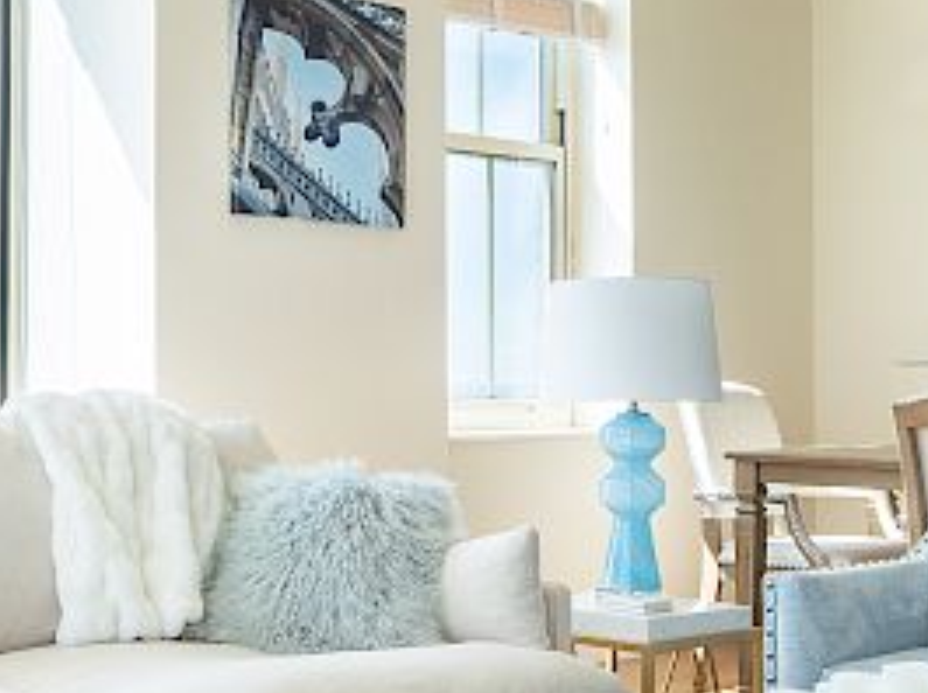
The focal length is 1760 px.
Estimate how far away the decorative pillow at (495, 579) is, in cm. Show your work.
Edges: (521, 526), (521, 647)
Real size ≈ 21.4 cm
Size in pixels = 647 − 526 = 121 px
Depth = focal length × real size / size in pixels = 1760 × 21.4 / 121 = 311.3 cm
